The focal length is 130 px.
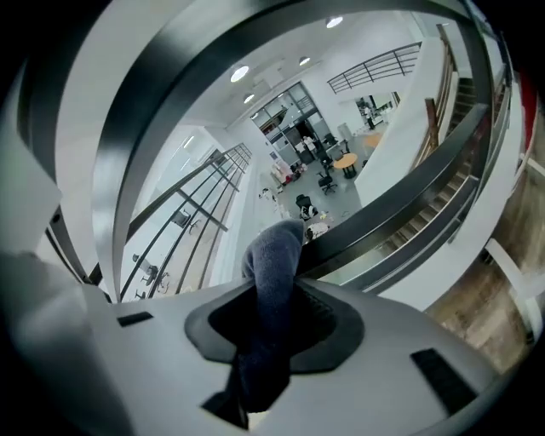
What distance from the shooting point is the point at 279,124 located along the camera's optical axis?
7.17m

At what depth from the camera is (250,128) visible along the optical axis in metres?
6.96

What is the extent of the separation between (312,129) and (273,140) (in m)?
2.67

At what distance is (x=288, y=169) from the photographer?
325.32 inches

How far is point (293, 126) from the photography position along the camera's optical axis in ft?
23.64

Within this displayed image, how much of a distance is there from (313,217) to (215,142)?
4.63 metres

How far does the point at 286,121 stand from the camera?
277.86 inches

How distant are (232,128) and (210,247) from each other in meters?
7.93

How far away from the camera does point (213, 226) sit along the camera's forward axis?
5.875 feet

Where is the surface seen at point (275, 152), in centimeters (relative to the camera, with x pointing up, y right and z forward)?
(397.4, 13.5, 782.6)

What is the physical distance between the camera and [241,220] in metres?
1.83

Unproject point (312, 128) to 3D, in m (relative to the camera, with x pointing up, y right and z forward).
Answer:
(5.570, 2.550, 7.205)

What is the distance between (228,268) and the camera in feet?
3.97
